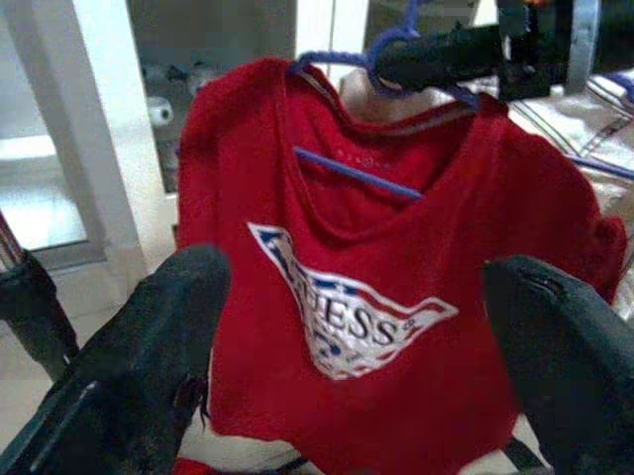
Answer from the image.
pixel (421,86) camera depth: 253 millimetres
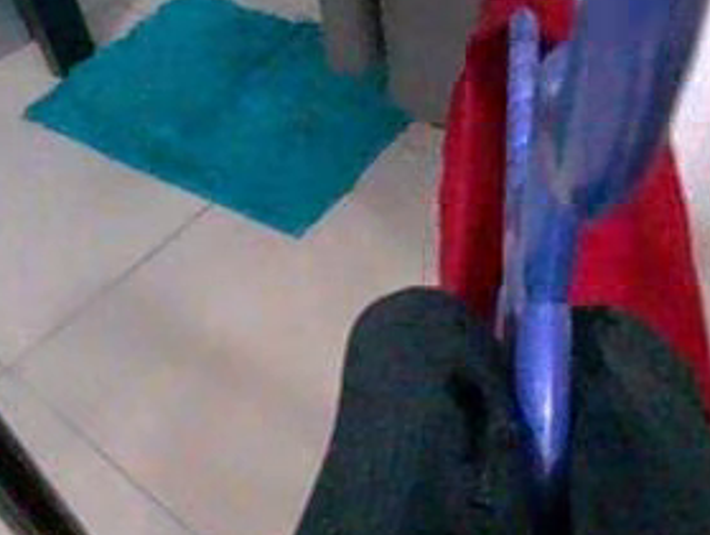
pixel (461,360) camera depth: 75 millimetres
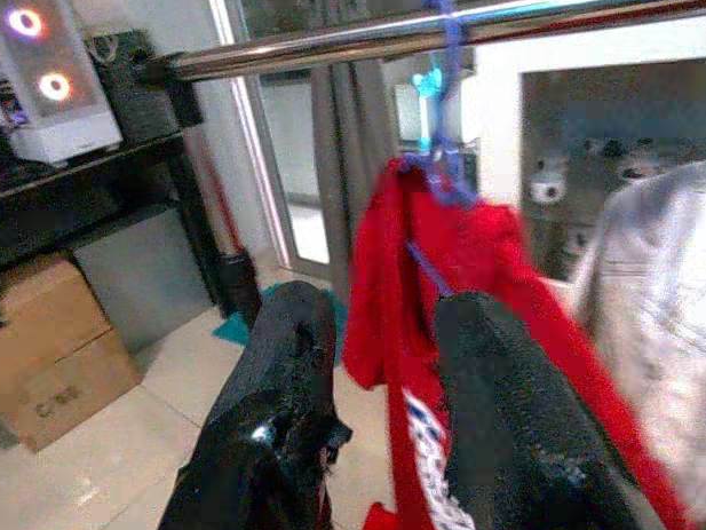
pixel (92,413) camera depth: 1228 millimetres
